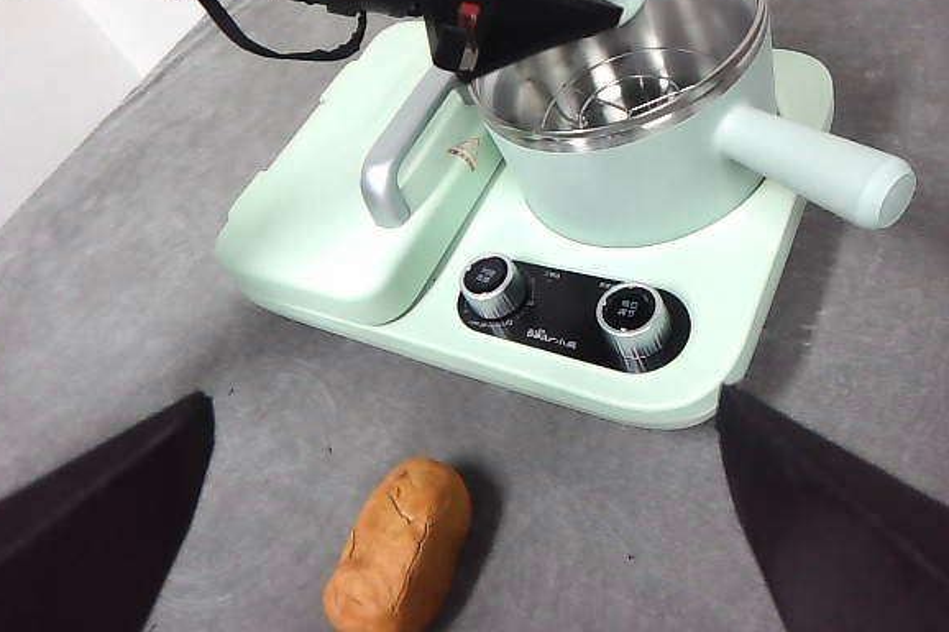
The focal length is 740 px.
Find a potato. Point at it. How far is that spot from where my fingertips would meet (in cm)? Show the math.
Where the fingertips would meet: pixel (470, 413), depth ≈ 12.3 cm
Potato: pixel (399, 545), depth ≈ 35.9 cm
Forward = object depth - fingertip depth = 35.9 - 12.3 = 23.6 cm
Right of the fingertips ≈ -3.2 cm
Down from the fingertips ≈ 12.0 cm
Total distance = sqrt(forward^2 + right^2 + down^2) = sqrt(23.6^2 + (-3.2)^2 + 12.0^2) = 26.7 cm
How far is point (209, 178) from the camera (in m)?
0.741
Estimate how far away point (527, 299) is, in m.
0.411
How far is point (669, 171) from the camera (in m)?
0.360
